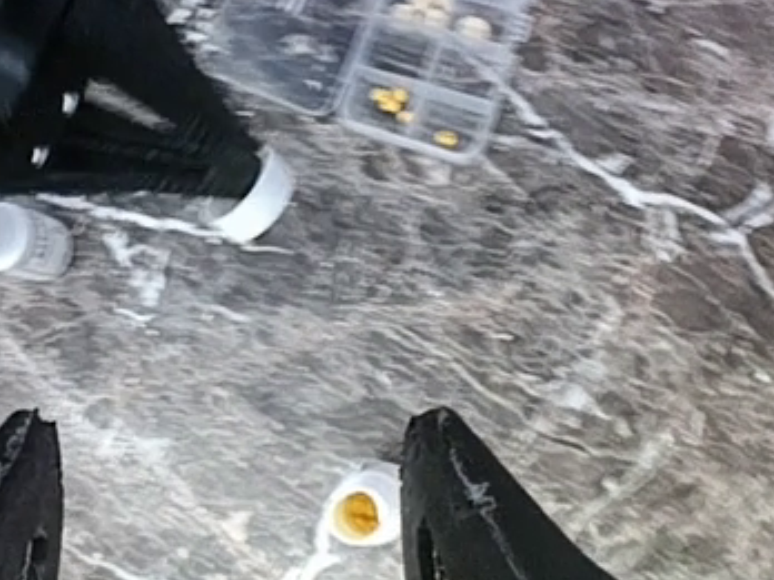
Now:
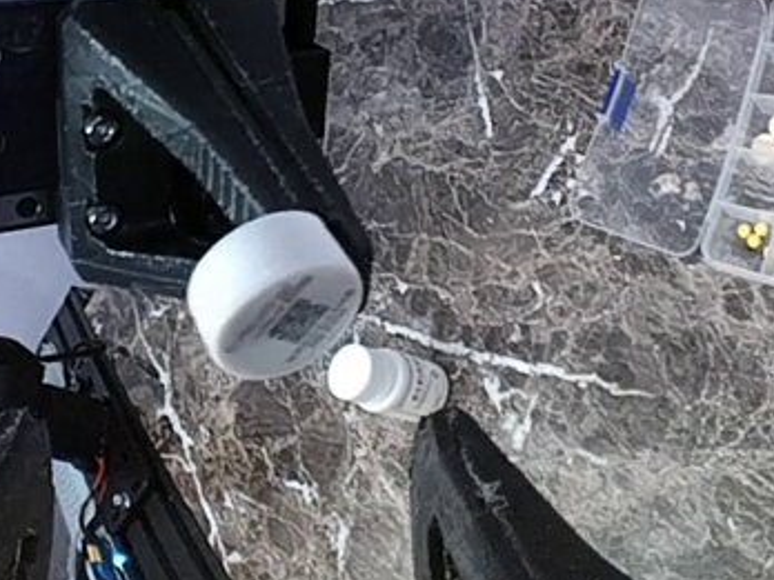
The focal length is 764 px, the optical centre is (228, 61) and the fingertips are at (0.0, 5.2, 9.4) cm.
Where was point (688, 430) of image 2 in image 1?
[330, 286]
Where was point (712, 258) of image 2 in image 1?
[350, 120]
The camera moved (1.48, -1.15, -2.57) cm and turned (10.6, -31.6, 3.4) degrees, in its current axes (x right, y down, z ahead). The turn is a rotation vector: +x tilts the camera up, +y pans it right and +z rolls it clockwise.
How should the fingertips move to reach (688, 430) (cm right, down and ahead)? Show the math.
Same point in image 1: (330, 286)
Lens distortion: too large to triangulate
Depth by eye ≈ 24.9 cm
Right of the camera ≈ 18.9 cm
Down from the camera ≈ 15.1 cm
Offset = (right, down, depth) - fingertips = (18.9, 15.1, 24.9) - (0.0, 5.2, 9.4) = (18.9, 9.9, 15.5) cm
Is that point where the fingertips would close? no
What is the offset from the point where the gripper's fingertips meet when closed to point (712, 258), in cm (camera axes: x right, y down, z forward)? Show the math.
Same point in image 1: (350, 120)
Lens distortion: too large to triangulate
Depth by eye ≈ 26.5 cm
Right of the camera ≈ 20.0 cm
Down from the camera ≈ 8.1 cm
Offset = (right, down, depth) - fingertips = (20.0, 8.1, 26.5) - (0.0, 5.2, 9.4) = (20.0, 2.9, 17.1) cm
Is that point where the fingertips would close? no
